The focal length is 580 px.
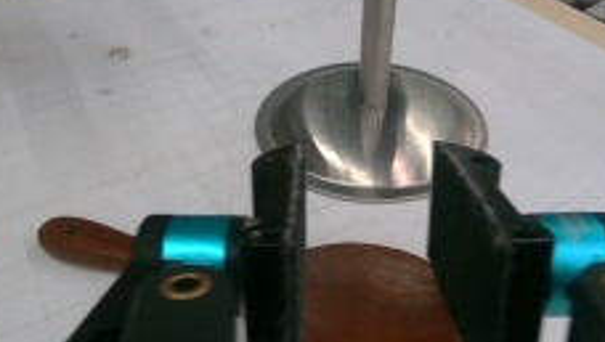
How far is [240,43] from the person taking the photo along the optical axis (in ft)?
1.51

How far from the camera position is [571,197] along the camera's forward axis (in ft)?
1.05

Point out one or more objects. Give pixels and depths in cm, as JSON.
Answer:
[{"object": "bowl", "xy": [364, 319], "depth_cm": 24.1}]

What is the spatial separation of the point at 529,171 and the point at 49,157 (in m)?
0.29

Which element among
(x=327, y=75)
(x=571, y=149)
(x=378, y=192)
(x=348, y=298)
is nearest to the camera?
(x=348, y=298)

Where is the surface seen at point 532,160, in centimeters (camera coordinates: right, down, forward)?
(13.9, -0.6, 34.6)

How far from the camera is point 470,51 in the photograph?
44.7 cm

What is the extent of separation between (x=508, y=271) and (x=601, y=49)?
443 mm

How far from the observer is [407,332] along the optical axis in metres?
0.24

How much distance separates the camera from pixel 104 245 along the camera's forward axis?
0.920 ft

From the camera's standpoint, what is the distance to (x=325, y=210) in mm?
316

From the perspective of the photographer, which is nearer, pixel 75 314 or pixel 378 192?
pixel 75 314

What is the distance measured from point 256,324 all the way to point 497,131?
0.33 meters

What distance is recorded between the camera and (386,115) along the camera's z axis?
1.223ft

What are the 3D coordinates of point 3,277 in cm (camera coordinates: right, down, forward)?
(-14.6, 5.2, 28.4)

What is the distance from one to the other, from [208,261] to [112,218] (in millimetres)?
253

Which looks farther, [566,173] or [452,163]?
[566,173]

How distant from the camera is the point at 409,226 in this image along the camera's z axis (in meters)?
0.31
